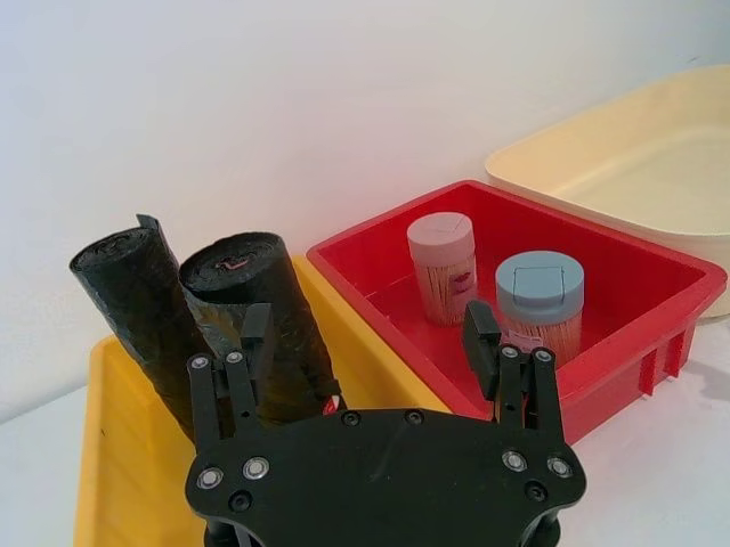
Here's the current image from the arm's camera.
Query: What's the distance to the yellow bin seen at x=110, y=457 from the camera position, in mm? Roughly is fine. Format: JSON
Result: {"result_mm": 255}
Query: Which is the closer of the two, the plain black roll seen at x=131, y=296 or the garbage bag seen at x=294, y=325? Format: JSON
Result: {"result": "garbage bag"}
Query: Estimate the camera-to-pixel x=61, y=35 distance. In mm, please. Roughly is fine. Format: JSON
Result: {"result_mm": 313}
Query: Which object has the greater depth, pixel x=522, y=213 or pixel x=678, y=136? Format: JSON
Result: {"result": "pixel x=678, y=136"}
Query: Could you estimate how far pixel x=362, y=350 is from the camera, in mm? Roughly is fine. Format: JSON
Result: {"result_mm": 273}
